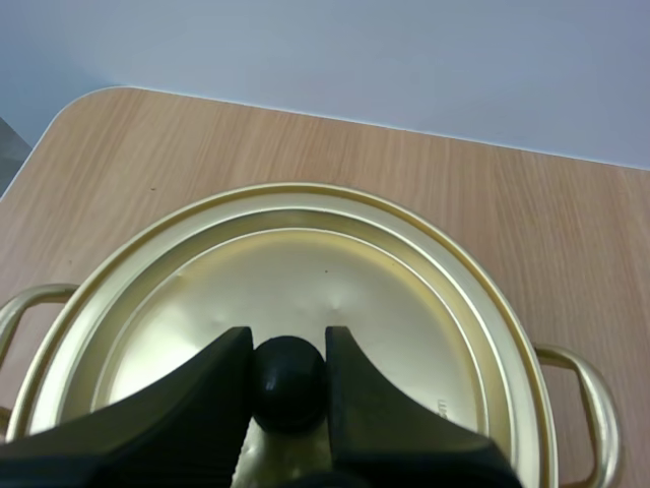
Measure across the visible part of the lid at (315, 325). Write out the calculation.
Physical size ~ 17.1 cm
Edge pixels: (69, 302), (529, 345)
Size in pixels = sqrt((529 - 69)**2 + (345 - 302)**2) = 462 px
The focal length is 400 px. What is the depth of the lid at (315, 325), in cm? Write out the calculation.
Distance = focal length * physical size / size in pixels = 400 * 17.1 / 462 = 14.8 cm
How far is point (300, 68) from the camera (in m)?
0.259
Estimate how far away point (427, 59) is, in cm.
23.8
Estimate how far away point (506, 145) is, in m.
0.292
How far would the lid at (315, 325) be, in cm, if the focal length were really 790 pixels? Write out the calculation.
Distance = focal length * physical size / size in pixels = 790 * 17.1 / 462 = 29.2 cm
